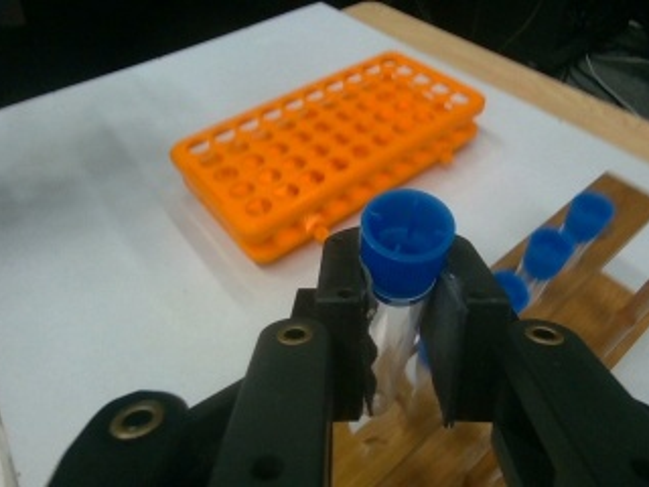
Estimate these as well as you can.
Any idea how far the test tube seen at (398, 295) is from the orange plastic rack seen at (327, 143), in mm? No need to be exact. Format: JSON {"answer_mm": 266}
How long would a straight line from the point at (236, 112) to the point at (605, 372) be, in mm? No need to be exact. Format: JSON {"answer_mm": 454}
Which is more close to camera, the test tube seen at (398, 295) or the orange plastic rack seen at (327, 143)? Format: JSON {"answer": "test tube"}
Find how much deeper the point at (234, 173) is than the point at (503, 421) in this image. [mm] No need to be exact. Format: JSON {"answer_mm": 259}
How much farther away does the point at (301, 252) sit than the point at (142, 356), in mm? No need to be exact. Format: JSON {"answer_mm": 46}
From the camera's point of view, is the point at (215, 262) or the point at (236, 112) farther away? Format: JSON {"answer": "point at (236, 112)"}
